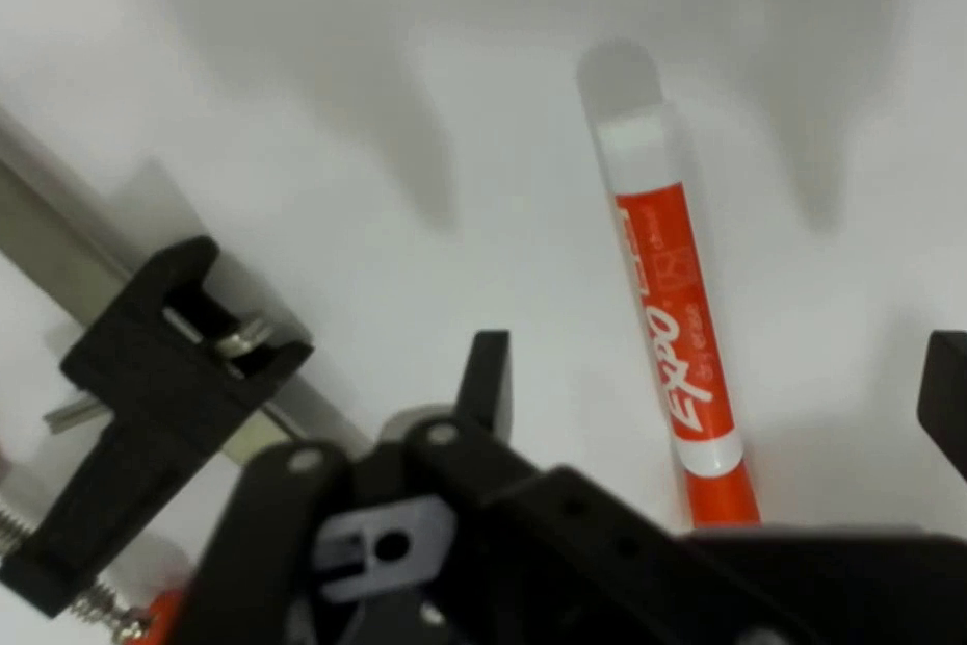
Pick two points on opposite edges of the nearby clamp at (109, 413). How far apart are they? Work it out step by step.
Real size ≈ 4.0 cm
Edges: (60, 365), (184, 486)
Apparent size = √((184 − 60)² + (486 − 365)²) = 173 px
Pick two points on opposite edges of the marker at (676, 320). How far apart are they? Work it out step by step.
Real size ≈ 1.6 cm
Edges: (645, 327), (709, 313)
Apparent size = √((709 − 645)² + (327 − 313)²) = 66 px
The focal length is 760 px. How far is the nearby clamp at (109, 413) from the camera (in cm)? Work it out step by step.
Distance from the camera = focal length × real size / apparent size = 760 × 4.0 / 173 = 17.6 cm
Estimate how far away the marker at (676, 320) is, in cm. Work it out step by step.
Distance from the camera = focal length × real size / apparent size = 760 × 1.6 / 66 = 18.4 cm
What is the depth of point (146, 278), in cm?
17.0
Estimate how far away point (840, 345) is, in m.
0.20
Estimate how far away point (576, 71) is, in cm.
17.6
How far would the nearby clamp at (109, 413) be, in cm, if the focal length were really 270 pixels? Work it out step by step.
Distance from the camera = focal length × real size / apparent size = 270 × 4.0 / 173 = 6.2 cm
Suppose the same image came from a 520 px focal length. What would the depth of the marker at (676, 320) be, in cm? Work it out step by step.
Distance from the camera = focal length × real size / apparent size = 520 × 1.6 / 66 = 12.6 cm
